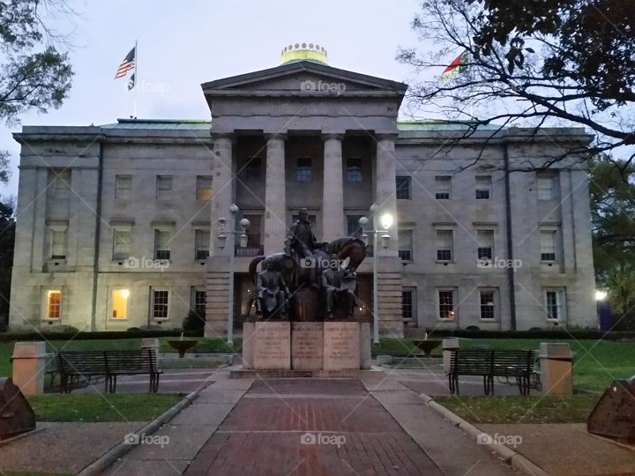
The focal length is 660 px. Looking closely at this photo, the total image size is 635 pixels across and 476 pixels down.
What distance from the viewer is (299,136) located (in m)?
53.0

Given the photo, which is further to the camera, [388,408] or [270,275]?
[270,275]

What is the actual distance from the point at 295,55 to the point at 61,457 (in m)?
57.6

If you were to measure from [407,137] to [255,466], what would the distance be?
167ft

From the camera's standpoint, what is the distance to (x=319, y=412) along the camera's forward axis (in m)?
13.4

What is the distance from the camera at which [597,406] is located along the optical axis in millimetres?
10864

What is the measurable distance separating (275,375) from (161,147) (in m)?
40.5

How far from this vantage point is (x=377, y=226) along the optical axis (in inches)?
1957

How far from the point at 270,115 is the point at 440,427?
41.3 meters

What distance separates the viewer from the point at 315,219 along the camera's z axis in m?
54.6

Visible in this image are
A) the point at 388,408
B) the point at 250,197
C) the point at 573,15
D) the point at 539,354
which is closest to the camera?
the point at 573,15

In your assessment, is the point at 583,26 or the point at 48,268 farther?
the point at 48,268

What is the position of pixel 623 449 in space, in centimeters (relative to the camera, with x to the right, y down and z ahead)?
(455, 314, 983)

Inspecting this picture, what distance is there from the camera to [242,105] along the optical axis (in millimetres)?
50811

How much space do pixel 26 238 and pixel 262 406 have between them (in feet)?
156

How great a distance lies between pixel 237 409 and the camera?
13925 mm

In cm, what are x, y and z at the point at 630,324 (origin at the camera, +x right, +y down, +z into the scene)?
(3257, 905, 6896)

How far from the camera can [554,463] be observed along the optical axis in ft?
29.1

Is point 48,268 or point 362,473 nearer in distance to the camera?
point 362,473

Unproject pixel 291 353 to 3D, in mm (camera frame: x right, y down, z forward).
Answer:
(-844, 3723, 21207)

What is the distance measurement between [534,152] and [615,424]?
43980mm

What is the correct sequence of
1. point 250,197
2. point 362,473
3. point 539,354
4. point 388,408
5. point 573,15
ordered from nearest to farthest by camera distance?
point 362,473
point 573,15
point 388,408
point 539,354
point 250,197

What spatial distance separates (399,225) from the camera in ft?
187
